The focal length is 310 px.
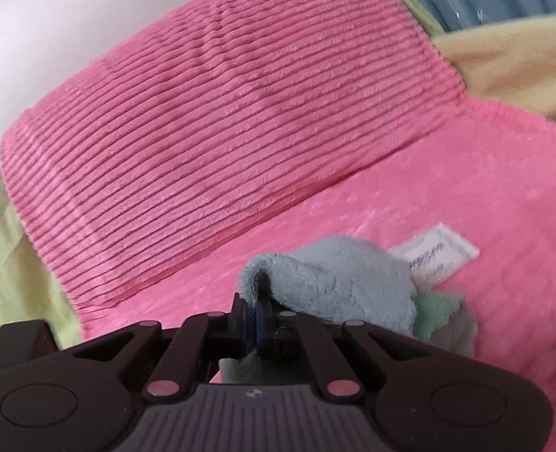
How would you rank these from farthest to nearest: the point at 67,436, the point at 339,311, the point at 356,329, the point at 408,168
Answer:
the point at 408,168 > the point at 339,311 > the point at 356,329 > the point at 67,436

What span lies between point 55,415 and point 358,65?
1.797ft

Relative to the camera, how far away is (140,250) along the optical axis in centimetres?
46.0

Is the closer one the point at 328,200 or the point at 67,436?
the point at 67,436

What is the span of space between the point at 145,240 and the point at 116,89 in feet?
0.841

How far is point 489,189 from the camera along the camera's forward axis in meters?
0.278

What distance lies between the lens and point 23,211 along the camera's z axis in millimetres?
420

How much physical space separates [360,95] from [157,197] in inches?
14.37

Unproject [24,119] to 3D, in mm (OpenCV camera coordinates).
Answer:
(-465, -204, 400)

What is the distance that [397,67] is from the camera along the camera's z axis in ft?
1.516

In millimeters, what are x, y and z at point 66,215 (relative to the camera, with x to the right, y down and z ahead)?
(-359, -19, 433)

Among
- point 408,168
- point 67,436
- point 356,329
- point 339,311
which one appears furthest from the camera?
point 408,168

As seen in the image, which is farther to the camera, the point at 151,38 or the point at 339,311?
the point at 151,38

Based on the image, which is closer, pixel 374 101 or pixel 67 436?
pixel 67 436

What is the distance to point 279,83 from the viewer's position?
1.457 ft

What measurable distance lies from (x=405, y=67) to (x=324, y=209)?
308 millimetres

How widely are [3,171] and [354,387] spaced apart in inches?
25.46

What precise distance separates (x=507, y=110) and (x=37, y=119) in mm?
824

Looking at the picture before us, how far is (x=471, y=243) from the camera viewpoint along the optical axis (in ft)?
0.772

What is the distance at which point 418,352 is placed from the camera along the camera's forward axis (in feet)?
0.230

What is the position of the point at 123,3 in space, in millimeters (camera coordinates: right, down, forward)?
(-361, -543, 524)

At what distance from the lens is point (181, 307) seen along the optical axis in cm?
38.6

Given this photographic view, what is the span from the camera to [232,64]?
1.411ft
